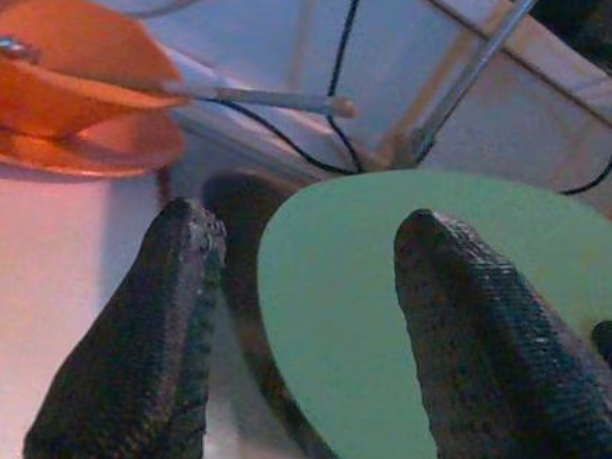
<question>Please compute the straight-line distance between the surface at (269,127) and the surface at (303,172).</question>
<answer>6.3 centimeters</answer>
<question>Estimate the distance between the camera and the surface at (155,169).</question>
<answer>33.8 centimeters</answer>
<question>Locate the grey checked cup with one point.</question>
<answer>I don't see the grey checked cup anywhere in the frame.</answer>
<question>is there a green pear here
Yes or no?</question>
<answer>no</answer>
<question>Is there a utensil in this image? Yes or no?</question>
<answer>yes</answer>
